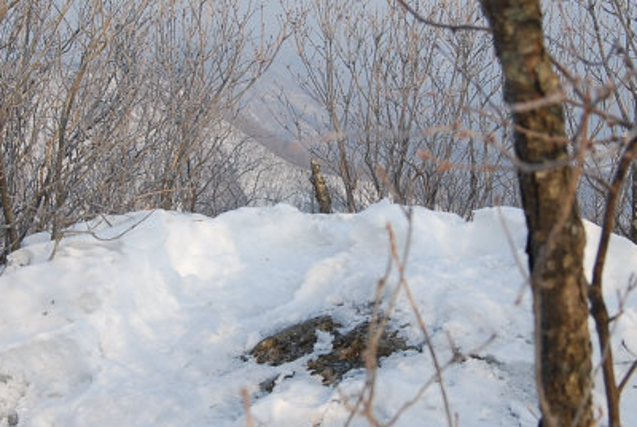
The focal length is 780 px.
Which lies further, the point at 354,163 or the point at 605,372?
the point at 354,163

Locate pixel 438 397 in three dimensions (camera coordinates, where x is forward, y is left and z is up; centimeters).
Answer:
(292, -44, -68)

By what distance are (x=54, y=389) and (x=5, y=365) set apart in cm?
29

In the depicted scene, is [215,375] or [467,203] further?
[467,203]

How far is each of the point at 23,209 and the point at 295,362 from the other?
9.15 feet

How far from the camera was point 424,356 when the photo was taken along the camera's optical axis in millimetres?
3146

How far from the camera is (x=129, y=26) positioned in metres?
6.76

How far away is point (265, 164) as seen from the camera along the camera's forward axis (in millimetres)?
15276

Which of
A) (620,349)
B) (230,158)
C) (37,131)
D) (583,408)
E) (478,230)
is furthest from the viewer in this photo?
(230,158)

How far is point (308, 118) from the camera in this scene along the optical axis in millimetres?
9379

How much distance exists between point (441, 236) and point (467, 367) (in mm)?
1064

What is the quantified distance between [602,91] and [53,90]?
235 inches

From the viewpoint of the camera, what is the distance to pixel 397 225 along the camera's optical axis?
3.94 m

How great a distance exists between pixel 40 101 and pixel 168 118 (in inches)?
78.7

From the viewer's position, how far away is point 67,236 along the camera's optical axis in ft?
14.4

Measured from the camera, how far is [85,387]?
3.40 m

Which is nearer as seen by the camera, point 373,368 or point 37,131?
point 373,368

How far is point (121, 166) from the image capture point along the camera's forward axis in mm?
6974

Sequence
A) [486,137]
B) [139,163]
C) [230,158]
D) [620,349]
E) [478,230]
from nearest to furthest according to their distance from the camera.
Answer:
[486,137] → [620,349] → [478,230] → [139,163] → [230,158]

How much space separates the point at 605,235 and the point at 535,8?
424mm

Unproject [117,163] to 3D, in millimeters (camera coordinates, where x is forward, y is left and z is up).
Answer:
(6821, 1789, 446)

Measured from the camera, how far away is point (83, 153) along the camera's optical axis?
576cm

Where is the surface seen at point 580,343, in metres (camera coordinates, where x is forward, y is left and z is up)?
(1.40, -0.46, -0.23)
